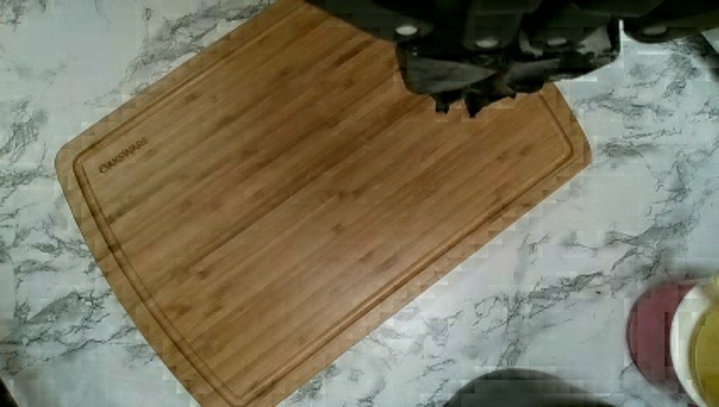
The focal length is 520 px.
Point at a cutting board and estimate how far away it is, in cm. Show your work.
Position in the image: (323, 221)
Endpoints: (219, 42), (414, 296)
Apparent size = sqrt((414 - 219)^2 + (296 - 42)^2) = 320 px
True size: about 29.2 cm
Distance = focal length * true size / apparent size = 520 * 29.2 / 320 = 47.5 cm
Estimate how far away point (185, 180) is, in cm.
46.4
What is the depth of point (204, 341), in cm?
44.2
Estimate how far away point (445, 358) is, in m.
0.455
